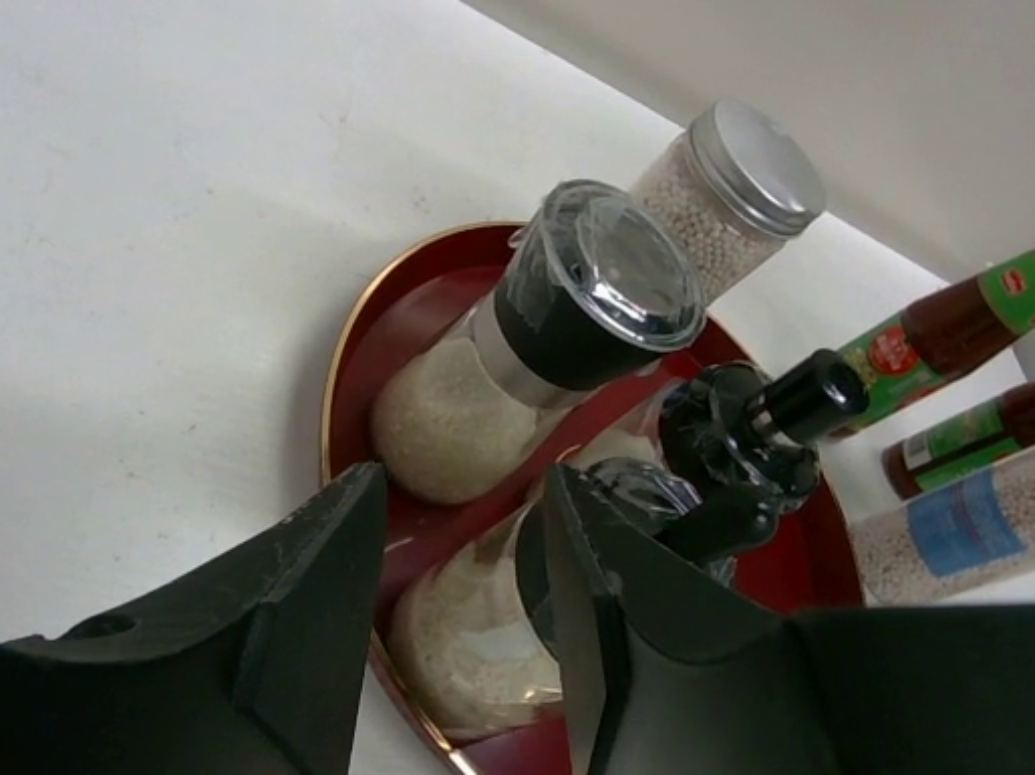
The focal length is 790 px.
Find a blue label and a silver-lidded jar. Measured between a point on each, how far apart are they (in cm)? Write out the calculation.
Blue label: pixel (959, 528), depth ≈ 41.4 cm
Silver-lidded jar: pixel (735, 190), depth ≈ 27.6 cm
Gap across the image ≈ 21.8 cm
Depth gap = 41.4 − 27.6 = 13.8 cm
Total distance = √(gap across the image² + depth gap²) = √(21.8² + 13.8²) = 25.8 cm
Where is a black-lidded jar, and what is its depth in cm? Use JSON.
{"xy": [597, 296], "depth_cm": 22.3}
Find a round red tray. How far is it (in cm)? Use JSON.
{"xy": [446, 272], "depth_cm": 38.5}
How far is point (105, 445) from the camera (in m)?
0.265
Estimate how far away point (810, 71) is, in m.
0.620
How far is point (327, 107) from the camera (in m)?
0.408
